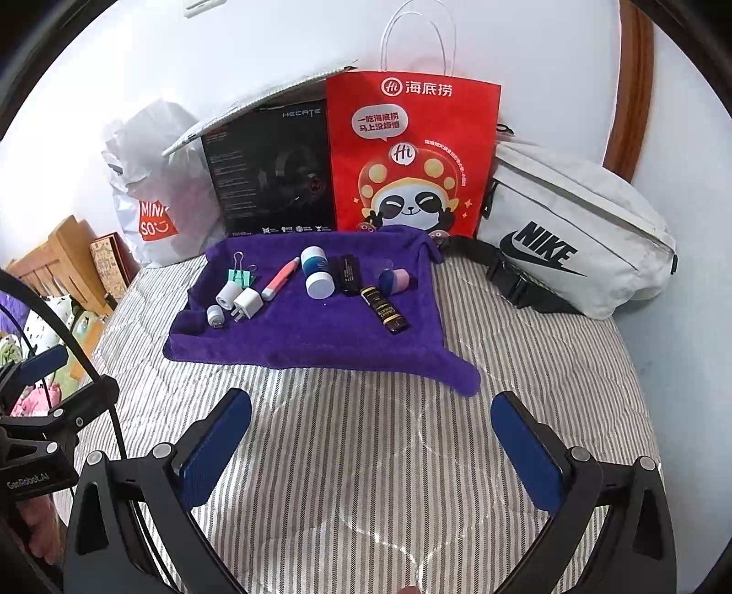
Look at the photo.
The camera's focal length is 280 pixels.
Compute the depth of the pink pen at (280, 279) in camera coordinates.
around 38.4 centimeters

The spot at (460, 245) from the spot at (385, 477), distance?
around 34.4 centimeters

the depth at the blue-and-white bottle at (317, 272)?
around 36.0 centimeters

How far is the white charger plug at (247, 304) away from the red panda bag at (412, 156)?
around 29.9 centimeters

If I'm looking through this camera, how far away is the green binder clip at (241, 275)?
around 38.4 centimeters

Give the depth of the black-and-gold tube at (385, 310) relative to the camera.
around 34.5 centimeters

